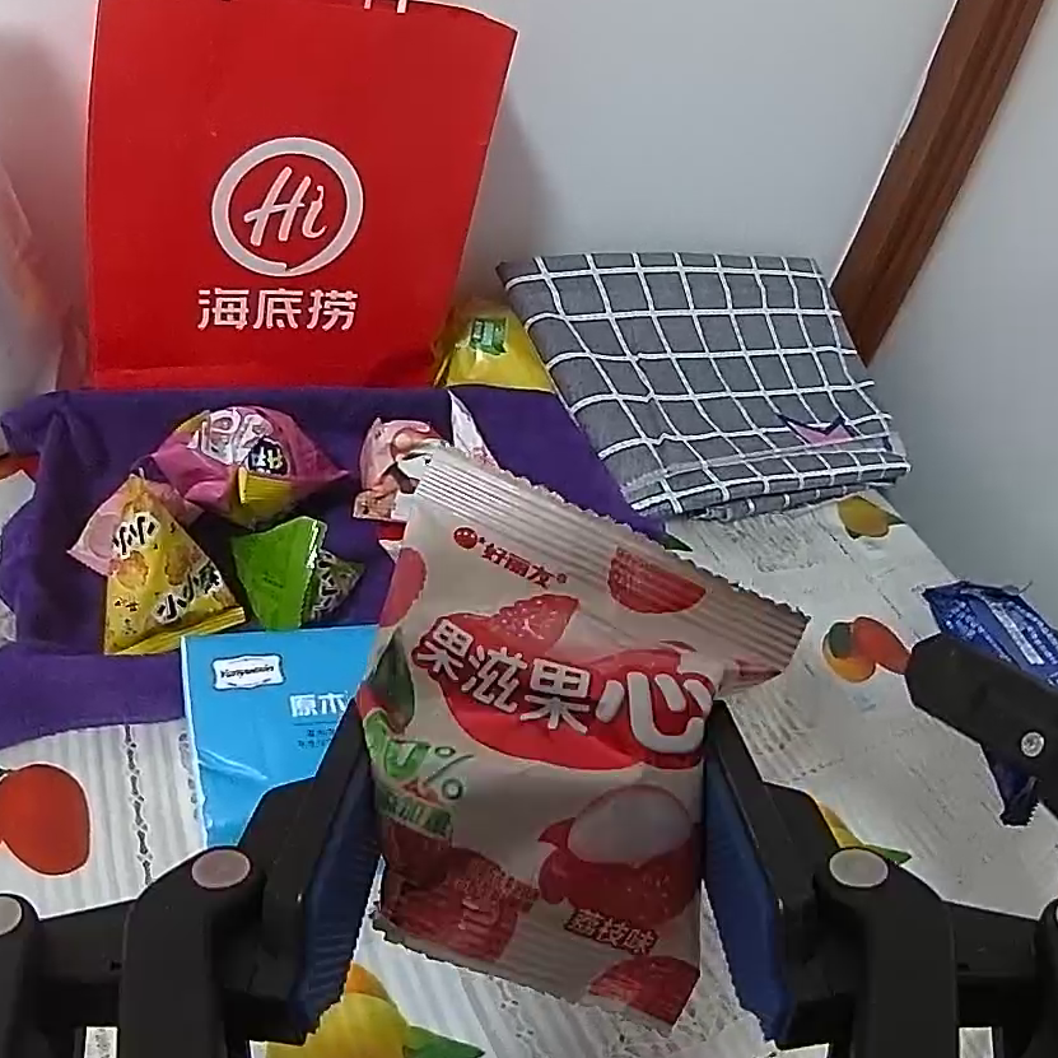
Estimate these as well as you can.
1. The purple cloth at column 51, row 679 sits toward which compass direction, east or west, if this photo was taken with the camera level and looking south?
East
2. Swinging the camera left or right: which one points it more away from the red paper bag at column 284, row 144?
Right
